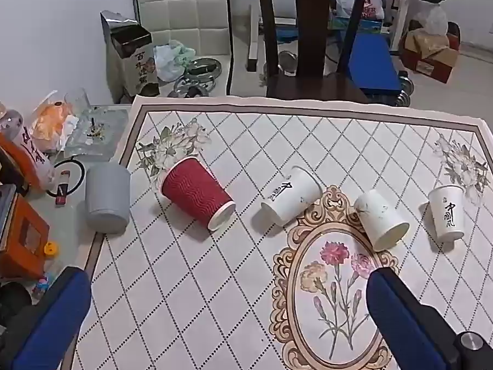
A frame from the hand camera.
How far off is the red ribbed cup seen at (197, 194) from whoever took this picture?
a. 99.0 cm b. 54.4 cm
b. 54.4 cm
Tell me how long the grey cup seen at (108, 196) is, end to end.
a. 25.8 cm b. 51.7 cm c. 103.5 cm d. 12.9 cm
d. 12.9 cm
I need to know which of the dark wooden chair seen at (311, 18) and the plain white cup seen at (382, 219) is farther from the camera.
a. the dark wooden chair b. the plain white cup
a. the dark wooden chair
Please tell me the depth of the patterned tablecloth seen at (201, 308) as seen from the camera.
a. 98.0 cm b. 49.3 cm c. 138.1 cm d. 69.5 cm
b. 49.3 cm
